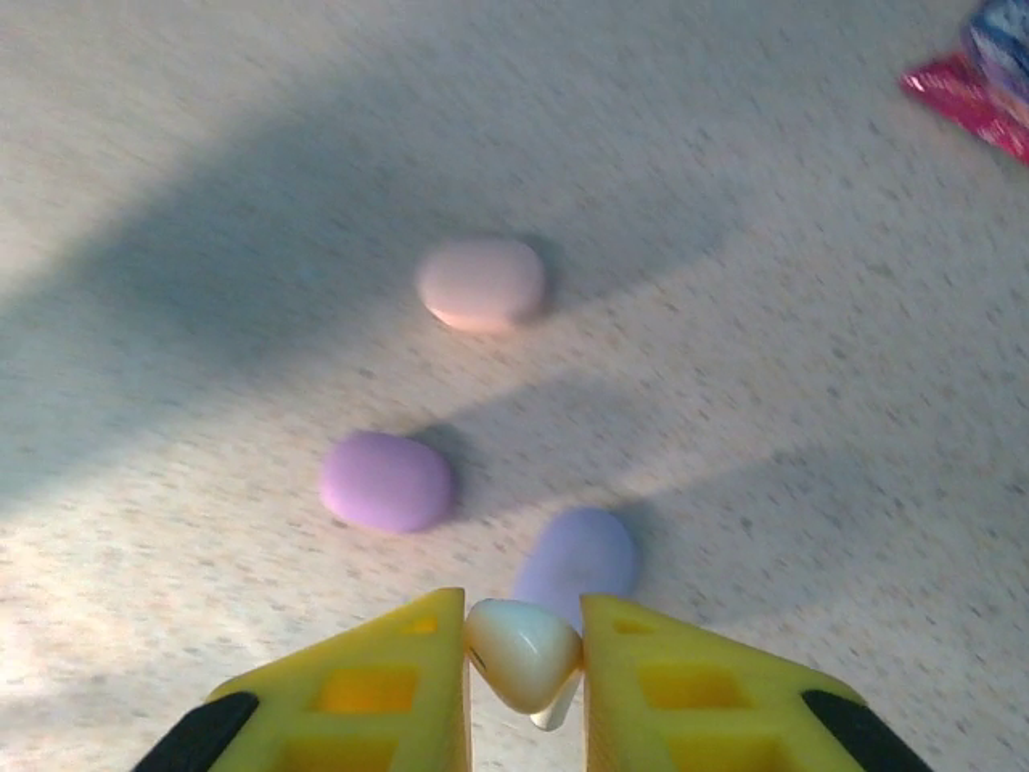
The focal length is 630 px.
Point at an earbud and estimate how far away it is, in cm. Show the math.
Location: (523, 650)
Endpoints: (500, 698), (544, 609)
Size in pixels = sqrt((544 - 500)**2 + (698 - 609)**2) = 99 px
Physical size ~ 1.4 cm
Depth = focal length * physical size / size in pixels = 630 * 1.4 / 99 = 8.9 cm
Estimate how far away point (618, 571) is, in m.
0.239
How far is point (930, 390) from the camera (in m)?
0.259
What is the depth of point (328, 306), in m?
0.331
